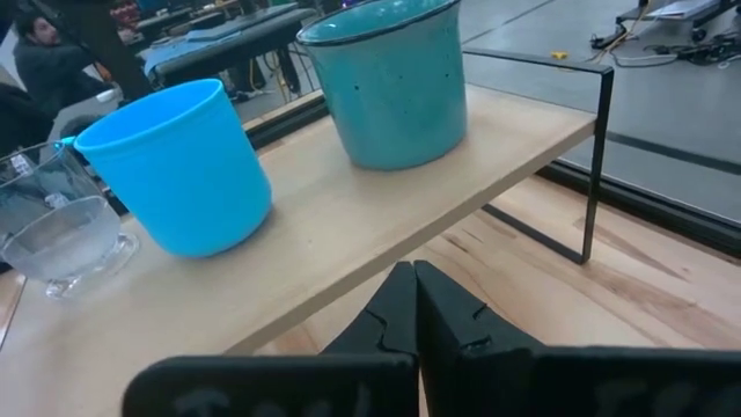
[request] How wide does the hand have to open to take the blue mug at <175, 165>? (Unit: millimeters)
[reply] 79 millimeters.
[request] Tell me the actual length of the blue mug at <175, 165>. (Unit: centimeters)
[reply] 12.0 centimeters.
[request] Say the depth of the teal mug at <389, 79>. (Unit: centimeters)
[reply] 22.4 centimeters.
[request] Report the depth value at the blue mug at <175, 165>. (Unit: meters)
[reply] 0.202 meters.
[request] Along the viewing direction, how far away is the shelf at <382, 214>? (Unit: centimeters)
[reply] 23.5 centimeters.
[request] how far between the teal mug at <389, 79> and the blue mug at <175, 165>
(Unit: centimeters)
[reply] 13.0 centimeters.
